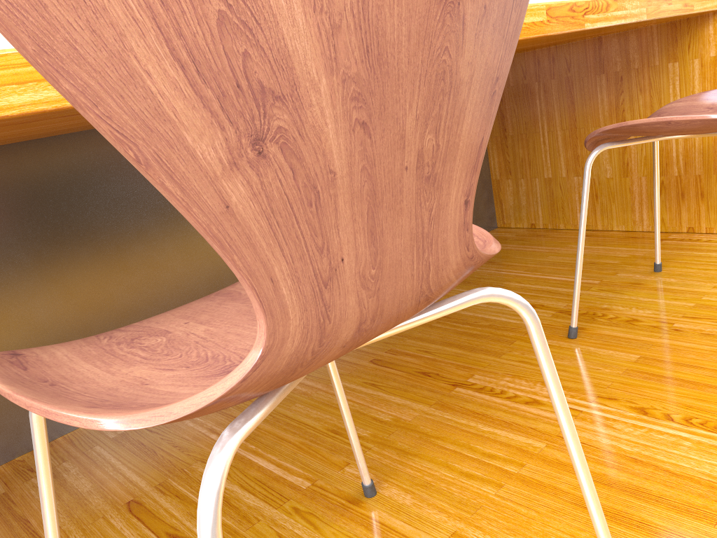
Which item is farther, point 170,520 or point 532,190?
point 532,190

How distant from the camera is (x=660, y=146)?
1677 mm

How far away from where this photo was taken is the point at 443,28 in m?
0.36

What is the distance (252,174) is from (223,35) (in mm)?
63

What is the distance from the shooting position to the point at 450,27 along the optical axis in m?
0.36

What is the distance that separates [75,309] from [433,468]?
30.1 inches

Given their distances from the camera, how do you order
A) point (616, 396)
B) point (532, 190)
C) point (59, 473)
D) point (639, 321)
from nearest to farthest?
point (616, 396) < point (59, 473) < point (639, 321) < point (532, 190)

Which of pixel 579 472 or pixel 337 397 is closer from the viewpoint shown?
pixel 579 472

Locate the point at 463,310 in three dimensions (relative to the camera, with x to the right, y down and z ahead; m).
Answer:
(0.25, 0.10, 1.46)

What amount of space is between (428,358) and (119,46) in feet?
3.48

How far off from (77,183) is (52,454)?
1.67 feet

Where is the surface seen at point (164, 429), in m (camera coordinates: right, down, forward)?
(-0.36, 0.30, 1.16)

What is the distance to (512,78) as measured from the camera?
1929mm

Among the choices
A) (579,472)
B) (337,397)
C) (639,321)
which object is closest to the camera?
(579,472)

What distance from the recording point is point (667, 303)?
1280 mm

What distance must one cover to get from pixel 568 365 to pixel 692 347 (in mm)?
211

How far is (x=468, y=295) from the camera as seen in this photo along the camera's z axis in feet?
1.57

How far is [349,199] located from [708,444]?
727 mm

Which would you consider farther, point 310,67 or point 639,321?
point 639,321

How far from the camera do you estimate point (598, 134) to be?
3.56ft

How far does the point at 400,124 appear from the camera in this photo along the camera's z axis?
0.35 meters

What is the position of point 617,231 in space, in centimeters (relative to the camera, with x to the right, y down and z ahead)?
(77, -11, 184)

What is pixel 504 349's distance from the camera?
1218mm
